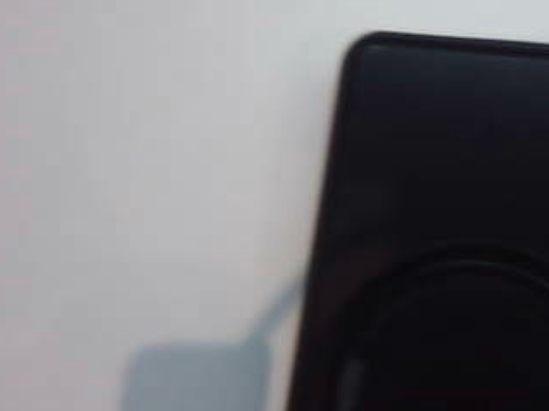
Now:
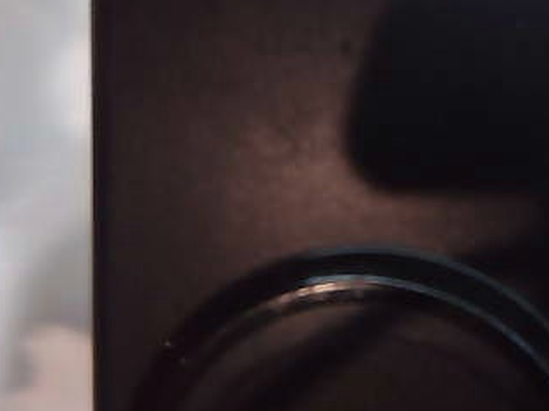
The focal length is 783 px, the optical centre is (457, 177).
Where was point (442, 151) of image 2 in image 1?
moved
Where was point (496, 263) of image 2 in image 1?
moved
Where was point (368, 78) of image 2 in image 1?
moved
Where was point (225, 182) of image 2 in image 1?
moved
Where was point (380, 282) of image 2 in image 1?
moved
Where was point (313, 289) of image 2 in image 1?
moved
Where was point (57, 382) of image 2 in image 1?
out of view
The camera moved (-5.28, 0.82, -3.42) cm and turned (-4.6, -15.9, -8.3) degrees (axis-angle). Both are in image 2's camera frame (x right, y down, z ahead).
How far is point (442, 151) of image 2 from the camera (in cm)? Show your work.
In image 1: it moved, so can't triangulate
Estimated depth ≈ 8.5 cm
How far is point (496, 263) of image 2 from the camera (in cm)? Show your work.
In image 1: it moved, so can't triangulate
Estimated depth ≈ 8.4 cm
